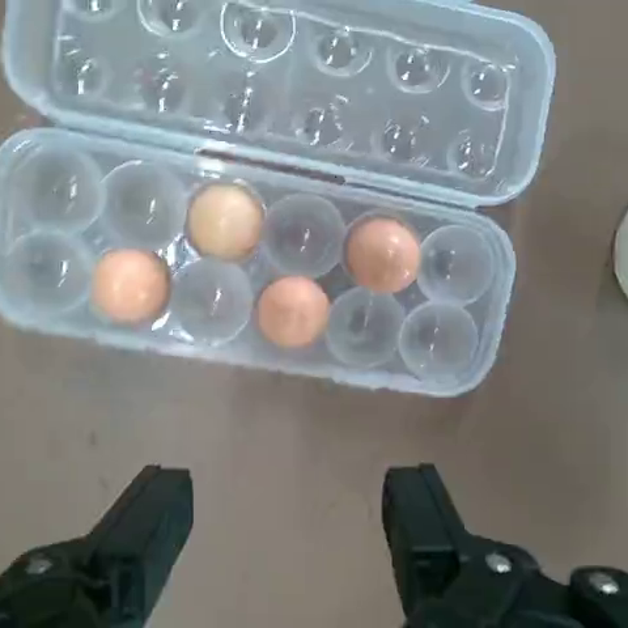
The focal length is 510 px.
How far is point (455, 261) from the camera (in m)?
0.32
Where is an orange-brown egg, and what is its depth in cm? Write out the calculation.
Location: (131, 281)
Edge pixels: (93, 287), (169, 287)
Size in the image = 169 - 93 = 76 px
Physical size: about 4.0 cm
Distance from the camera = focal length * physical size / size in the image = 510 * 4.0 / 76 = 26.8 cm
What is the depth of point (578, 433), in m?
0.36
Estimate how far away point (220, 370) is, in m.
0.33
